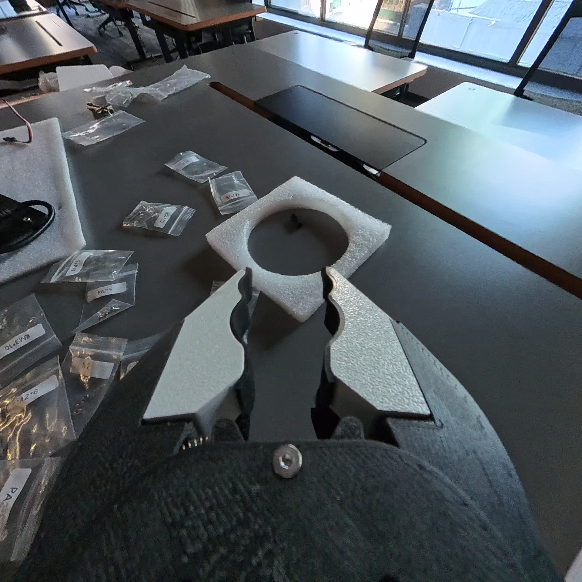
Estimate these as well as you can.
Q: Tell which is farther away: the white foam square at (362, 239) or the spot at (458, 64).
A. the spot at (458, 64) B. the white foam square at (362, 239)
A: A
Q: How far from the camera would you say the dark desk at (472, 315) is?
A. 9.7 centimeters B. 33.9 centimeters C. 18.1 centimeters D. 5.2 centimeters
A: C
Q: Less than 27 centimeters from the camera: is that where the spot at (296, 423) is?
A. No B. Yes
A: B
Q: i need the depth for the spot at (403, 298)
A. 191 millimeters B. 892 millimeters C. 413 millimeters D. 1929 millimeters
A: A
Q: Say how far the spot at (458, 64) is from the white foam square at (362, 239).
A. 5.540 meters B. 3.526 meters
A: B
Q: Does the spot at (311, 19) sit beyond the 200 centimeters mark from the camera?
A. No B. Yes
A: B
